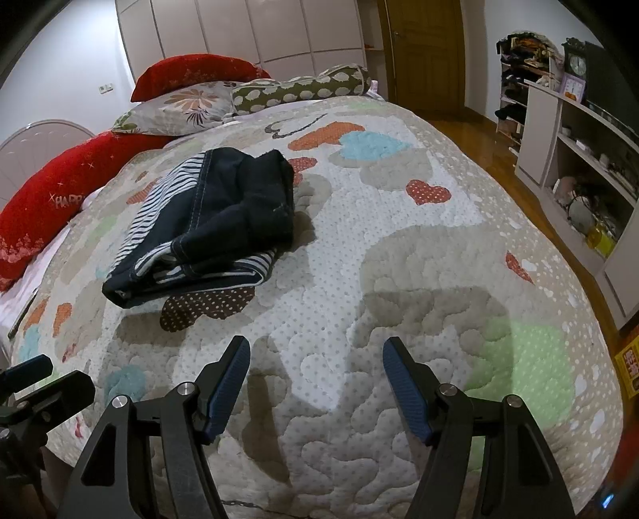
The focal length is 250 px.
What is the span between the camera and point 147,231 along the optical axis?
0.175 m

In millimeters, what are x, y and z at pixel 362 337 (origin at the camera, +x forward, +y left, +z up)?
(130, -25, -34)

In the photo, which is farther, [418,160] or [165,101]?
[165,101]

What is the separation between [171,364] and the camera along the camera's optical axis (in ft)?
0.430

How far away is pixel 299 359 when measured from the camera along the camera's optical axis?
126 mm

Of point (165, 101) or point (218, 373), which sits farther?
point (165, 101)

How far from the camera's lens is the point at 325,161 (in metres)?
0.269

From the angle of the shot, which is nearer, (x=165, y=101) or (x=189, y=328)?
(x=189, y=328)

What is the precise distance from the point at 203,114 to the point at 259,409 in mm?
794

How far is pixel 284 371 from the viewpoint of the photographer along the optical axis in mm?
122

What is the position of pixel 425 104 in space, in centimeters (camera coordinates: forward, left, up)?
(203.9, -123.1, 190.2)

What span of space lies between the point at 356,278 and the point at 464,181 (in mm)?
182

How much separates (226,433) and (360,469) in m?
0.070

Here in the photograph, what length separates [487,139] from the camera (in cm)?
155.3

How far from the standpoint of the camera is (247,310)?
15.2 cm

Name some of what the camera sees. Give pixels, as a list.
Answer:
- wooden door [423,52]

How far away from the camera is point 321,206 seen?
8.36 inches

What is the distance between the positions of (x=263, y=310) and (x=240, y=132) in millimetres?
444
